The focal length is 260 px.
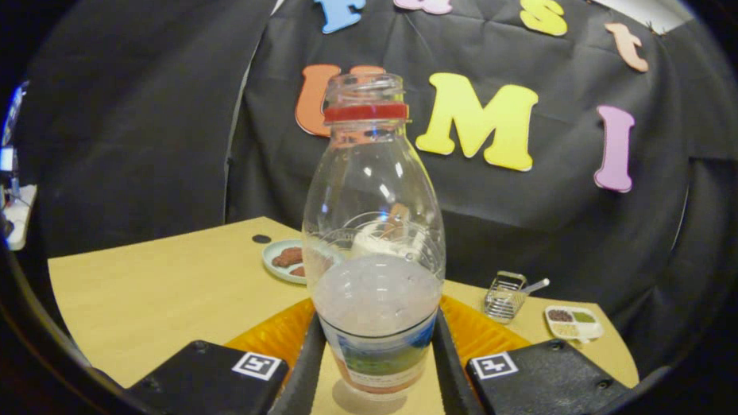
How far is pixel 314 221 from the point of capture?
0.097 metres

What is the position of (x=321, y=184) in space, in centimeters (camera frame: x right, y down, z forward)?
(-1.8, -1.0, 9.6)

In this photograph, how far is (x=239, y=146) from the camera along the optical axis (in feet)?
3.077

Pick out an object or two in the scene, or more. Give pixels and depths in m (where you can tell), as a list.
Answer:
- small plate (285,260): 0.561 m
- wooden table (180,294): 0.379 m
- clear bottle (373,216)
- small divided dish (574,323): 0.380 m
- little wire basket (503,294)
- orange ribbed coaster (271,334): 0.100 m

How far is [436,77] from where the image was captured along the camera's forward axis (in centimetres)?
68.1

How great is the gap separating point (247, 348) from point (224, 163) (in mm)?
1052

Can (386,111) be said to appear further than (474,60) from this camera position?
No

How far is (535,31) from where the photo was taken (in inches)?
21.39

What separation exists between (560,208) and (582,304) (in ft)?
1.048

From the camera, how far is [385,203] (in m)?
0.089

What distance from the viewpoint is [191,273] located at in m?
0.455

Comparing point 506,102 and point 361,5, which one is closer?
point 506,102

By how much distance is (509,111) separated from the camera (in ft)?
2.015

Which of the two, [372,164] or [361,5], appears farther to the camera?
[361,5]

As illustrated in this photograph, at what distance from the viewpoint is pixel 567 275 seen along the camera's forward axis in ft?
1.905

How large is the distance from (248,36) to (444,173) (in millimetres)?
1075

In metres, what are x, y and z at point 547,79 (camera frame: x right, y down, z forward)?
(0.544, -0.439, 0.560)

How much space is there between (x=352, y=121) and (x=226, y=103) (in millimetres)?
1070
